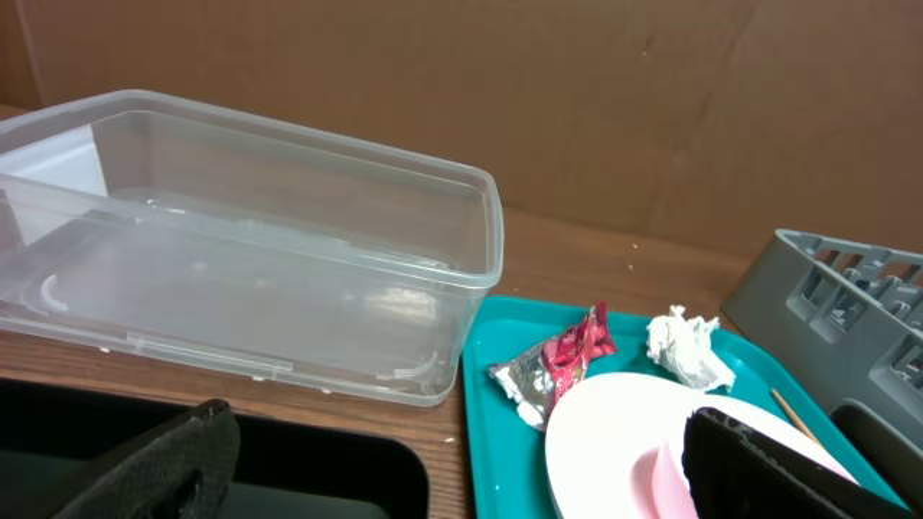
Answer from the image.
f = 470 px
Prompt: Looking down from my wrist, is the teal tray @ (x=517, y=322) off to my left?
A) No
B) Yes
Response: A

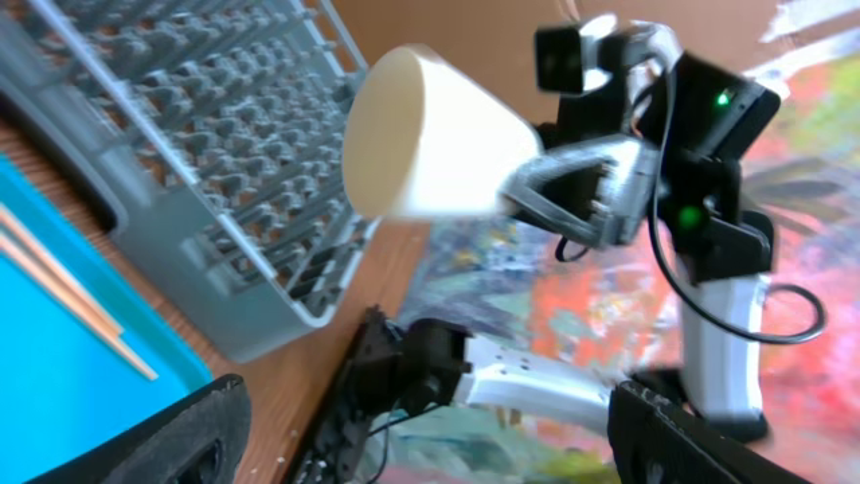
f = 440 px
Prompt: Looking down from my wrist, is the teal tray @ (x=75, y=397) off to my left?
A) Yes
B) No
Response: A

